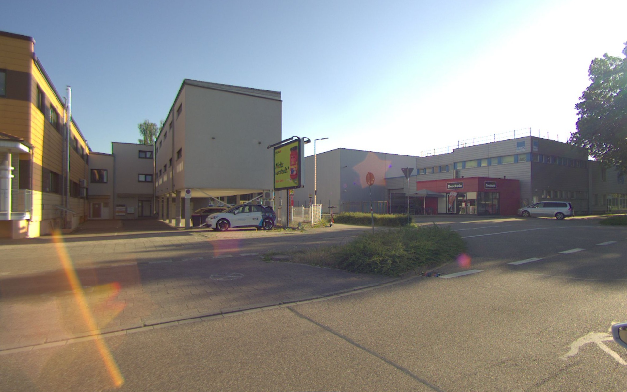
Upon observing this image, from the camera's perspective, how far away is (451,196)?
116 feet

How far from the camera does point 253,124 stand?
79.2 feet

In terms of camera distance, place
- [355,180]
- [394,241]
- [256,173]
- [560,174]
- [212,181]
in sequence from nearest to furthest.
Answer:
[394,241], [212,181], [256,173], [560,174], [355,180]

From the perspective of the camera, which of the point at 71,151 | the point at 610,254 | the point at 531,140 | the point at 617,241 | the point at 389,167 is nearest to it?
the point at 610,254

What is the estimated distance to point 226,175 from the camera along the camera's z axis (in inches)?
906

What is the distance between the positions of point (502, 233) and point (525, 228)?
3.16 m

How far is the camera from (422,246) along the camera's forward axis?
892 cm

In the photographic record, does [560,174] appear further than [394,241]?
Yes

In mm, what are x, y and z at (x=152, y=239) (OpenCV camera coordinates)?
(-5850, 1430, 11530)

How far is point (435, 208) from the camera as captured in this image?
37.3m

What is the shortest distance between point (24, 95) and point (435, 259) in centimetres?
1891

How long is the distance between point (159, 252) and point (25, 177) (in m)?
11.1

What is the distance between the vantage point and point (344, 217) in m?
25.7

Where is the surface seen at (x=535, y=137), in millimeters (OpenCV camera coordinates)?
(25487, -6760, 37362)

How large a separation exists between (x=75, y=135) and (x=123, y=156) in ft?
37.5

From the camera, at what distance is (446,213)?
33220 mm

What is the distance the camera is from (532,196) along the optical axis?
3711 centimetres

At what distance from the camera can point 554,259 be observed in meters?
8.67

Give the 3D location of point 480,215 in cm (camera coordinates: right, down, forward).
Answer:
(1658, 161, 3242)

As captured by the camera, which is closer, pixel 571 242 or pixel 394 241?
pixel 394 241

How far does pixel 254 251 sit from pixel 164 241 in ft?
12.0

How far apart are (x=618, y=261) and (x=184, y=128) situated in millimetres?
22156

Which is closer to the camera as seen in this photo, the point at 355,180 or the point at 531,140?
the point at 531,140
